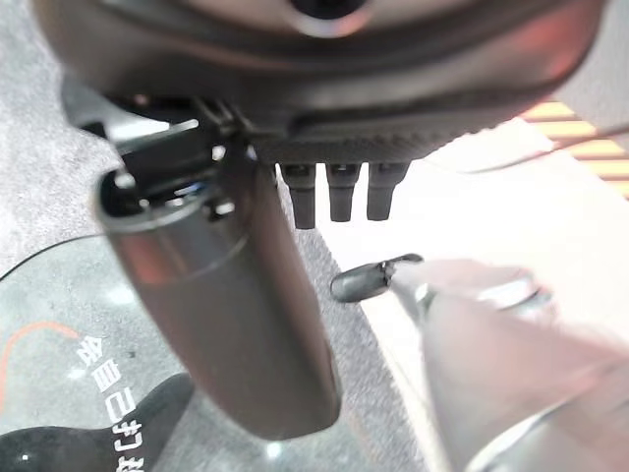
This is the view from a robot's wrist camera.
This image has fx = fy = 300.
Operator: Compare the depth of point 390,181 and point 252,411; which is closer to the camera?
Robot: Point 252,411.
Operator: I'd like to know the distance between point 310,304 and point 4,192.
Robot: Around 1037 mm.
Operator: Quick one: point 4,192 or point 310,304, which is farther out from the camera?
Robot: Point 4,192.
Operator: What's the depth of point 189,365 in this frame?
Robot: Around 71 mm.
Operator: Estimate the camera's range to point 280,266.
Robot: Around 68 mm.
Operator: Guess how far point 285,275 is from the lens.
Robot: Around 70 mm.
